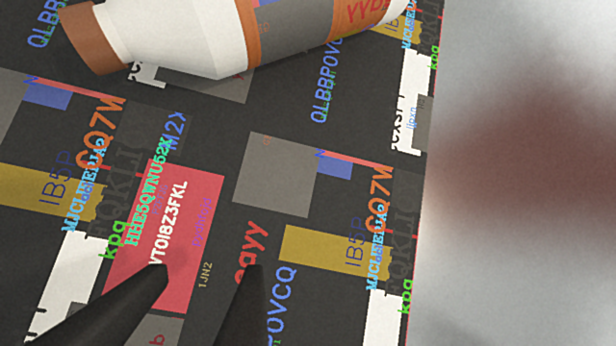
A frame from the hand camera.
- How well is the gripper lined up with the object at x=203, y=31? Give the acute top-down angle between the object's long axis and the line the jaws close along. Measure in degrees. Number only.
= 27
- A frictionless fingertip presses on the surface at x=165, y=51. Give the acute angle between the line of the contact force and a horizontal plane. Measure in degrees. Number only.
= 16
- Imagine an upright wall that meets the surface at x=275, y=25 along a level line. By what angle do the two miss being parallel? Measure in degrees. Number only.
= 27
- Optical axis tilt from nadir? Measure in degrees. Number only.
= 15
